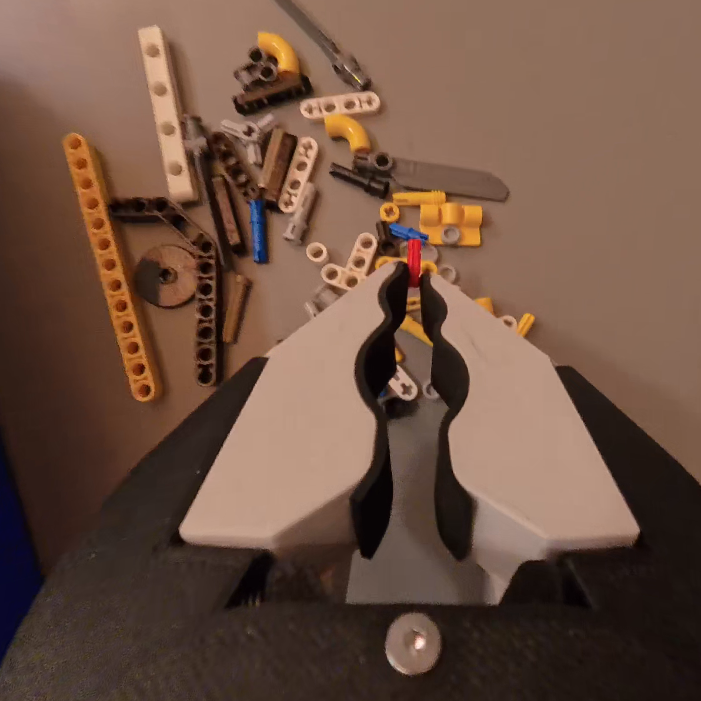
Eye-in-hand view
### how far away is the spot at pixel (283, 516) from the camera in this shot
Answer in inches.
2.8 inches.

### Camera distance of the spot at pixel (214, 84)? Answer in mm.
195 millimetres.

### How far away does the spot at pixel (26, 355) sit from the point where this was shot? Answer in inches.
7.8 inches.

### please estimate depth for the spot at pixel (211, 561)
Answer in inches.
2.6 inches.

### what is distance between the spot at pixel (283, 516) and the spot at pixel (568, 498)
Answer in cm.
4.1 centimetres.

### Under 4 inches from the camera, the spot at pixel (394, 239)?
No.

